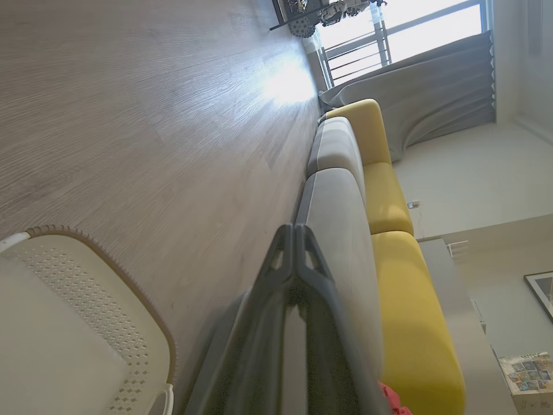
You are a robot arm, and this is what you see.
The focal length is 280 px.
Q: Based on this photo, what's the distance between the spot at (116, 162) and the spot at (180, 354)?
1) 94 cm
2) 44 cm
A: 2) 44 cm
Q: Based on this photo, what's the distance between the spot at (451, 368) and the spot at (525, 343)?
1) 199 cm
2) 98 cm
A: 2) 98 cm
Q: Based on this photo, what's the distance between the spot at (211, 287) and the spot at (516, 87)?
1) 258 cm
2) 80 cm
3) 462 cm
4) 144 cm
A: 3) 462 cm
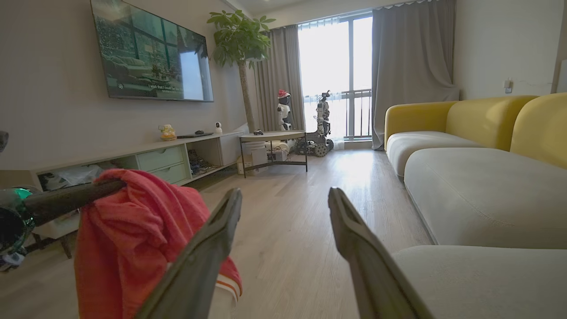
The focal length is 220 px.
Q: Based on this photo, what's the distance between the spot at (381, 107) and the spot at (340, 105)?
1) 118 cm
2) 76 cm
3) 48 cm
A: 2) 76 cm
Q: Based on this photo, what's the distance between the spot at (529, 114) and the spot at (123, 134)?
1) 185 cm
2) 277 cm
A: 2) 277 cm
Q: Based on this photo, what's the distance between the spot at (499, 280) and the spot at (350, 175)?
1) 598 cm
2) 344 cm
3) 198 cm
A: 3) 198 cm
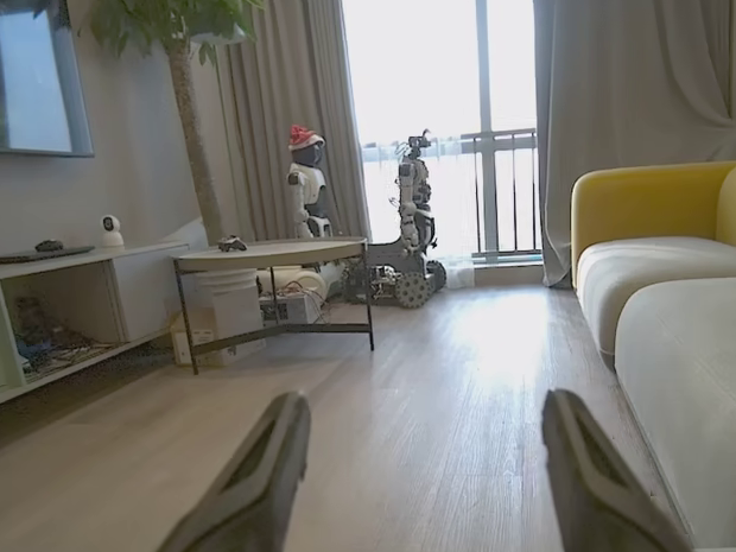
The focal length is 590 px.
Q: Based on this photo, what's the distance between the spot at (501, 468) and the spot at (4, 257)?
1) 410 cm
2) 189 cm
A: 2) 189 cm
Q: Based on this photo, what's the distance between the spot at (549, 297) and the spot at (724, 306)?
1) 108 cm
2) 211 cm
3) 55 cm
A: 2) 211 cm
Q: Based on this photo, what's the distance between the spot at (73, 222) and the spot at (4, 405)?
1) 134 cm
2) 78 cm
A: 2) 78 cm
